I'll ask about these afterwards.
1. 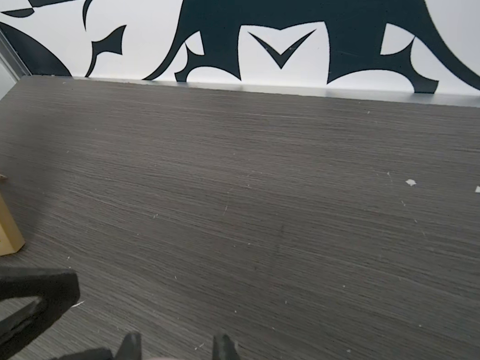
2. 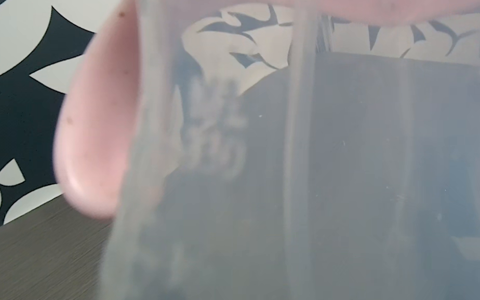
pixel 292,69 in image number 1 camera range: 17.3 inches
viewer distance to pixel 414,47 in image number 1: 14.9 inches
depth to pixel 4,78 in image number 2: 21.8 inches
